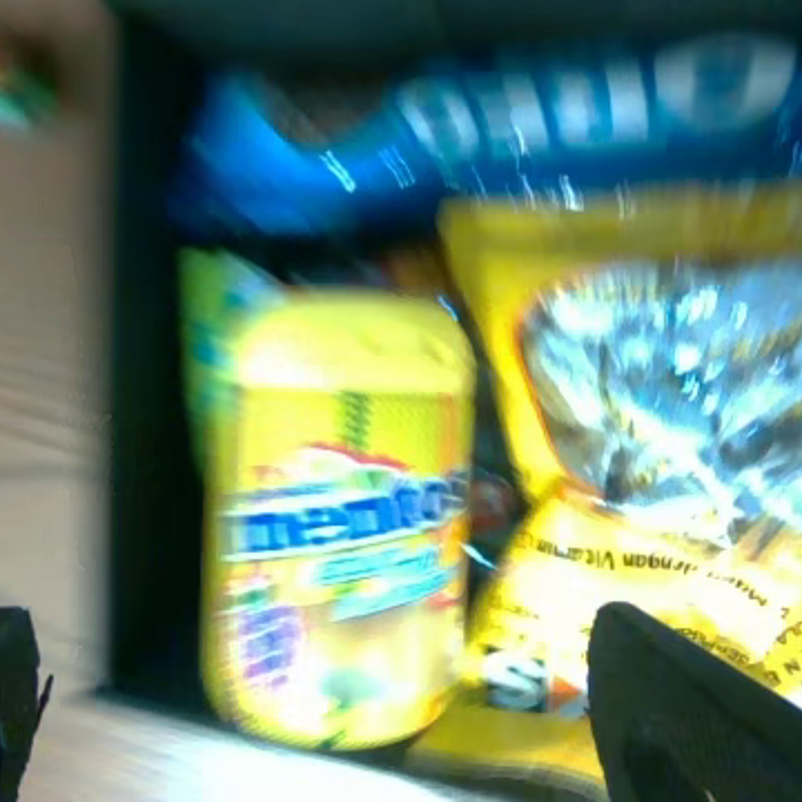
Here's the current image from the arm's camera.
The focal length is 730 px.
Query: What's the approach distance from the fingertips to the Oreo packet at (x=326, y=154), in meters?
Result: Projected onto the approach axis, the distance from the fingertips to the Oreo packet at (x=326, y=154) comes to 0.127 meters.
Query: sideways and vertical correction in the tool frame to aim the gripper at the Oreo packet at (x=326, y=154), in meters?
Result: To line the gripper up with the Oreo packet at (x=326, y=154) in its own frame, it should move 0.005 meters to the right and 0.050 meters up.
